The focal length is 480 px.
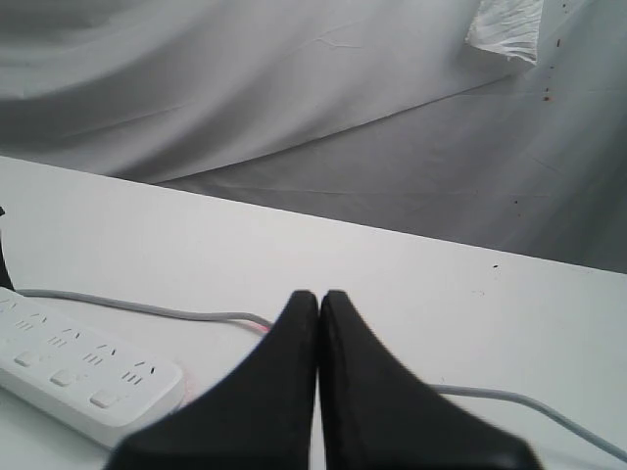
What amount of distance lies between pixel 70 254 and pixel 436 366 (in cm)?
45.2

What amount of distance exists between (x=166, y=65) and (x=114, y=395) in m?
1.025

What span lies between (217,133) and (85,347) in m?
0.933

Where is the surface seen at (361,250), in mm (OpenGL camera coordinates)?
(67, -49, -655)

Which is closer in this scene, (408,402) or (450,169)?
(408,402)

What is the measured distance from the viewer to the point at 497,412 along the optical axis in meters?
0.403

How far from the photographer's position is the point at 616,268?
1163 mm

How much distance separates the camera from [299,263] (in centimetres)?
61.0

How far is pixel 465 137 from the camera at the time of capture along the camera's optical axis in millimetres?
1140

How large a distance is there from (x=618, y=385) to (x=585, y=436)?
0.297 ft

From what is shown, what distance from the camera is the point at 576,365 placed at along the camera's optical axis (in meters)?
0.461

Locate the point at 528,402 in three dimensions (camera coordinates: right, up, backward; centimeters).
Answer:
(18.1, -15.9, -40.9)

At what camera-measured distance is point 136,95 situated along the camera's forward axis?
4.171 feet

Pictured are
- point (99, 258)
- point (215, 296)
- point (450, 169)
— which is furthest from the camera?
point (450, 169)

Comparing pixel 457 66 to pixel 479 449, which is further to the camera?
pixel 457 66

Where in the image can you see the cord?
[147, 310]

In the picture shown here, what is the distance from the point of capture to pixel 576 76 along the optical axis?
1044mm

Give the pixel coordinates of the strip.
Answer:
(78, 372)

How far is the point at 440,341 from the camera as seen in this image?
48.3 cm
